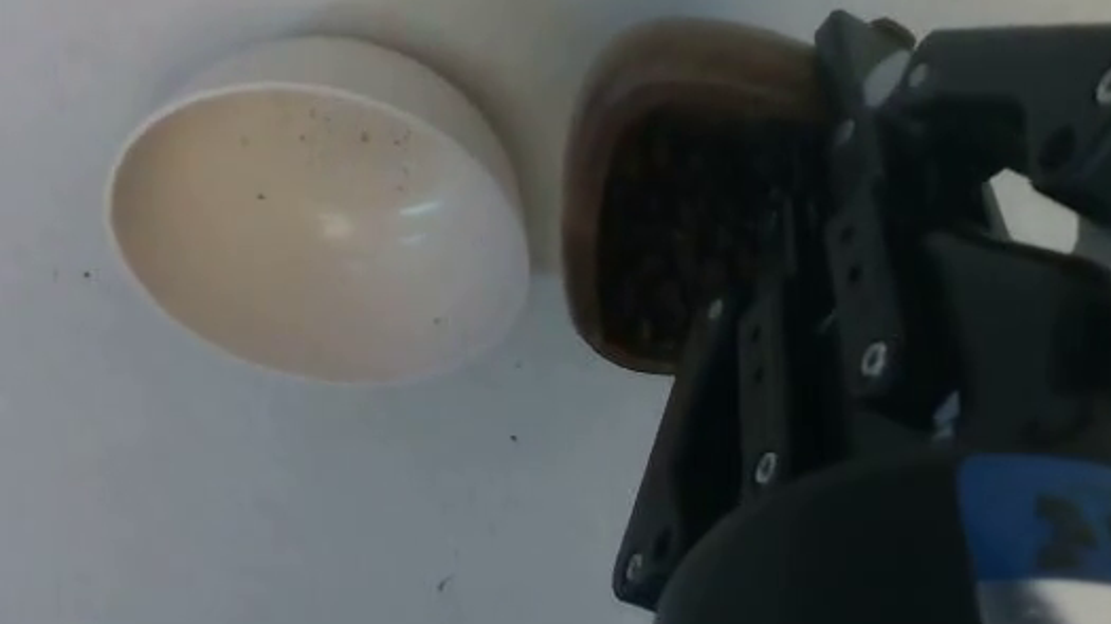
Before I do anything, I need to know how wide the bowl at (320, 235) is.
A: 13.5 inches
B: 4.5 inches
C: 7.8 inches

B

